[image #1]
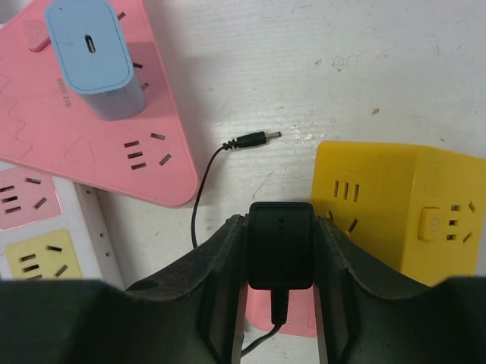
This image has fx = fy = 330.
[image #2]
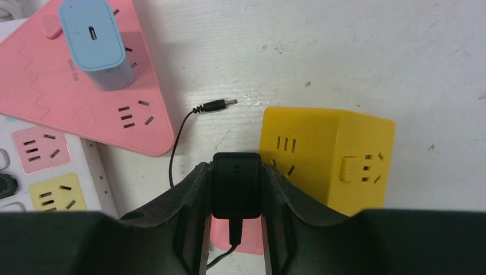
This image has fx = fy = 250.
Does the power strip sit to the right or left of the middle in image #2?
left
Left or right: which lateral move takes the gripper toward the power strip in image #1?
left
